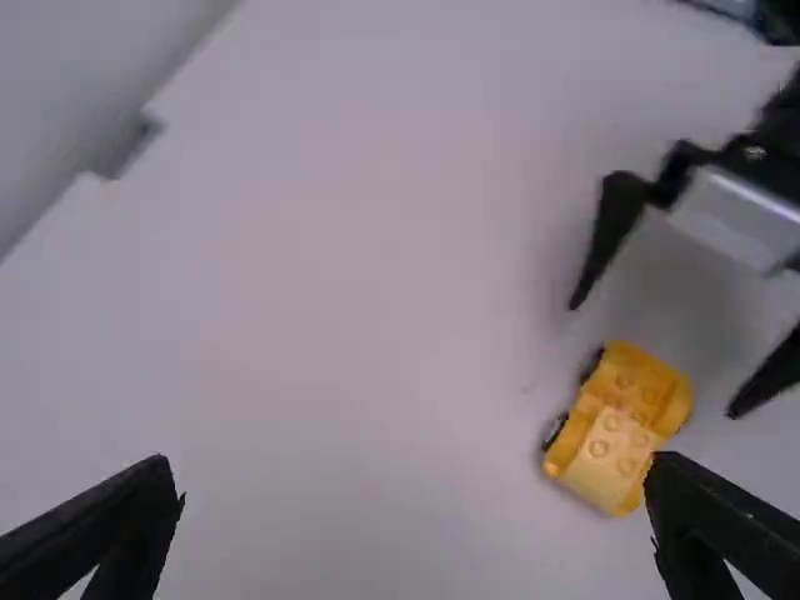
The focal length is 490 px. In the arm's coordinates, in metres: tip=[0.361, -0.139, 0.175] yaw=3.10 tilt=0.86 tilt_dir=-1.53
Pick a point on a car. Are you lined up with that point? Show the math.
Car: at (620, 428)
Going straight down, the gripper lands at: (444, 499)
Error right in the image ~ 0.099 m
Error up in the image ~ 0.036 m
Image right, in the arm's axes = (cos(yaw), sin(yaw)) = (cos(3.10), sin(3.10)) = (-0.999, 0.042)
Image up, in the arm's axes = (-sin(yaw), cos(yaw)) = (-0.042, -0.999)
Move = error right * image right + error up * image up = 0.099 * (-0.999, 0.042) + 0.036 * (-0.042, -0.999) = (-0.100, -0.032) m
Goal = tip + move = (0.361, -0.139) + (-0.100, -0.032) = (0.261, -0.171) m
Length of the move = sqrt((-0.100)**2 + (-0.032)**2) = 0.105 m
Lined up (within 0.02 m)? 0.105 >= 0.02, so no
